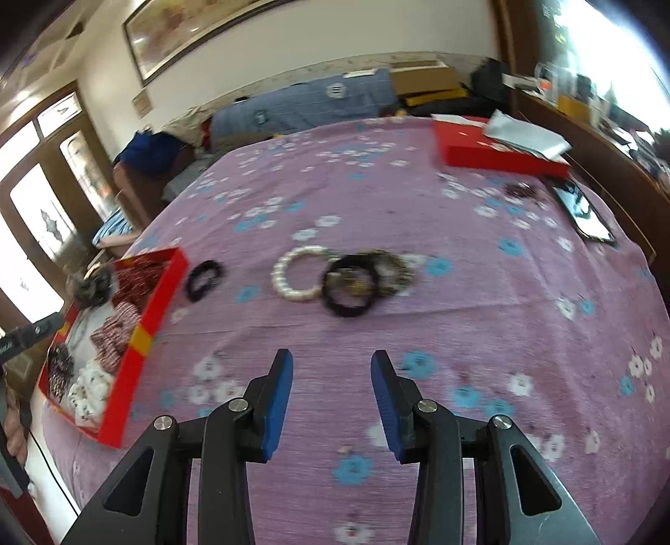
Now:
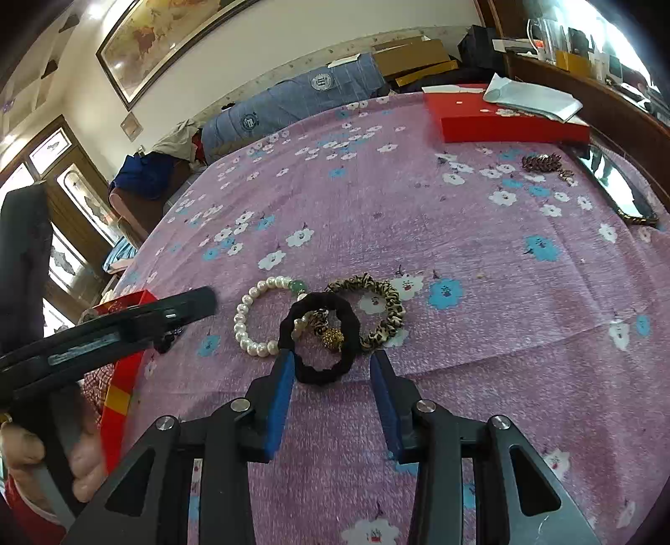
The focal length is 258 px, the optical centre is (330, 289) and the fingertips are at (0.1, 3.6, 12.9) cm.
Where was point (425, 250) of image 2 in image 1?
[426, 239]
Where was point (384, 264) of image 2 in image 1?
[396, 245]
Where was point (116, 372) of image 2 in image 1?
[145, 314]
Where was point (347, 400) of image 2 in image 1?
[369, 329]
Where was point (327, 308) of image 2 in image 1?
[356, 268]
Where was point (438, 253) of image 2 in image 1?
[436, 242]
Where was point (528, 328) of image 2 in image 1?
[496, 293]
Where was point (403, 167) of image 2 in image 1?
[411, 180]
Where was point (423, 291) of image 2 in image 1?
[424, 264]
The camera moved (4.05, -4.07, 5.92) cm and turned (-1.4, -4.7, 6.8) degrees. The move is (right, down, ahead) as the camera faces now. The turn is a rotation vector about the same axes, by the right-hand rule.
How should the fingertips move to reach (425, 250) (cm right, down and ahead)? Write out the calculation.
Match in image 1: (426, 239)
Lens distortion: too large to triangulate
Depth by eye ~ 17.7 cm
Right of the camera ~ 6.9 cm
Down from the camera ~ -2.8 cm
Offset = (right, down, depth) - fingertips = (6.9, -2.8, 17.7) - (0.1, 3.6, 12.9) = (6.8, -6.4, 4.8) cm
Would the fingertips close on that exact spot? no
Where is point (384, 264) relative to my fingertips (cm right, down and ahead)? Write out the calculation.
Match in image 1: (396, 245)
Lens distortion: small
Without the rotation = (396, 245) rotated by (1.4, 4.7, -6.8) degrees = (413, 228)
Parallax in y = 228 - 264 = -36 px
Pixels from centre = 228 - 289 = -61 px
Depth = (focal length * move down - pixels from centre * move ahead) / parallax = (258 * (-4.07) - (-61) * 5.92) / (-36) = (-1050.06 - (-361.12)) / (-36) = -688.94 / (-36) = 19.1 cm
Right of the camera = (x - centre x) * depth / focal length = (384 - 330) * 19.1 / 258 = 4.0 cm
Down from the camera = (y - centre y) * depth / focal length = (264 - 289) * 19.1 / 258 = -1.9 cm
Offset = (right, down, depth) - fingertips = (4.0, -1.9, 19.1) - (0.1, 3.6, 12.9) = (3.9, -5.5, 6.2) cm
Would the fingertips close on that exact spot? no
